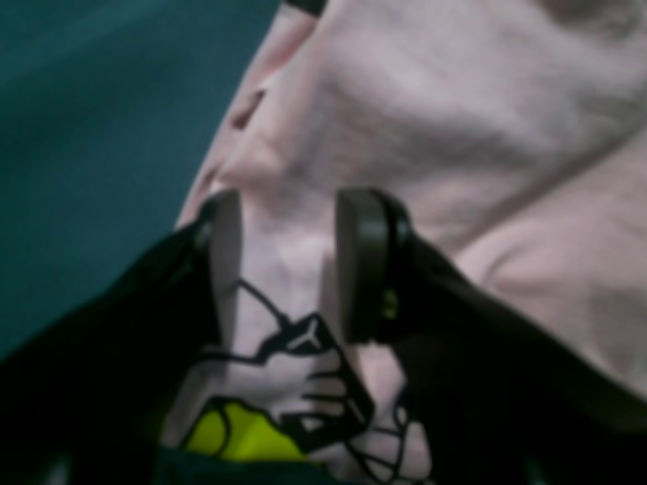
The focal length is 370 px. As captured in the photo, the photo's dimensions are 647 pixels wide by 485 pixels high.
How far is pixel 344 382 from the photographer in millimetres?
132

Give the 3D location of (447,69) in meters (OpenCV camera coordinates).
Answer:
(0.041, -0.058, 0.126)

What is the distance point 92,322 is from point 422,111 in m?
0.11

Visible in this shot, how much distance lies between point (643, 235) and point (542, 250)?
3.9 centimetres

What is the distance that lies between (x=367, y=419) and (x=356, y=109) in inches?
4.26

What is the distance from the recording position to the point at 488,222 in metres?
0.14

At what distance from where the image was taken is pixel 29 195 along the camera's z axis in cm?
12.6

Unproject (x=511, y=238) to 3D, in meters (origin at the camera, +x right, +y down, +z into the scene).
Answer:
(0.073, -0.002, 0.146)

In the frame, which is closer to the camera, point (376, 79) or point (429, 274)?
point (429, 274)

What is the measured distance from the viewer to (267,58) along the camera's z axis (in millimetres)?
135

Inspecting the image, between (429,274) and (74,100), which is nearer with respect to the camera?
(429,274)

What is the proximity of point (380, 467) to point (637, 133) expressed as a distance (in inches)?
6.44

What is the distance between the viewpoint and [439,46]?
0.12 metres

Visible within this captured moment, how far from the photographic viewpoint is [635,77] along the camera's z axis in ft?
0.46

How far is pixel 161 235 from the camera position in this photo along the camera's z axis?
13.7cm

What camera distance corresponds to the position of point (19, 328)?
0.13m

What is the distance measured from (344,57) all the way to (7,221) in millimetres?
132

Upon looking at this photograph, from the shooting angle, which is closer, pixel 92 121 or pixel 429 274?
pixel 429 274

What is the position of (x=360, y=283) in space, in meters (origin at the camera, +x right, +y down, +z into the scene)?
(0.009, 0.010, 0.090)

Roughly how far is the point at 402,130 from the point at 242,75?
6.2 cm

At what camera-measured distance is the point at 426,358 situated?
0.275 feet
